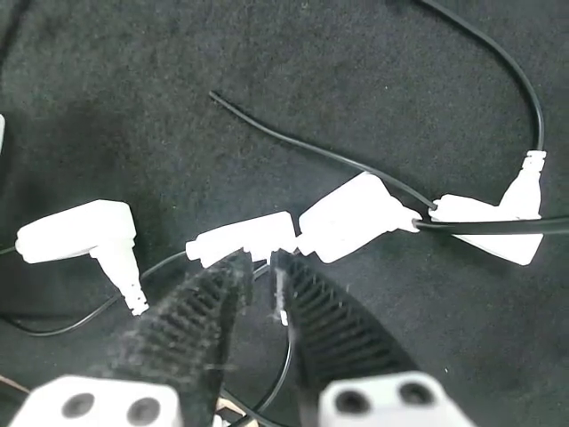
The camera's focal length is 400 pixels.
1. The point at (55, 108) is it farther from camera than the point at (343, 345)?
Yes.
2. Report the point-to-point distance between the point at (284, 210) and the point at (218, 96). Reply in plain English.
The point at (284, 210) and the point at (218, 96) sit about 7.0 cm from each other.
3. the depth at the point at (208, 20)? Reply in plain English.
Looking through the camera, the point at (208, 20) is about 20.2 cm away.
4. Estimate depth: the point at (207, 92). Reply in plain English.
Measured from the camera, the point at (207, 92) is 21.0 cm away.
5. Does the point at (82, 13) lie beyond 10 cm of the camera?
Yes.
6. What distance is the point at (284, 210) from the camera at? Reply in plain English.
The camera sees the point at (284, 210) at a depth of 22.6 cm.
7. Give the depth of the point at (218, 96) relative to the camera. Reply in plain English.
The point at (218, 96) is at a depth of 20.8 cm.
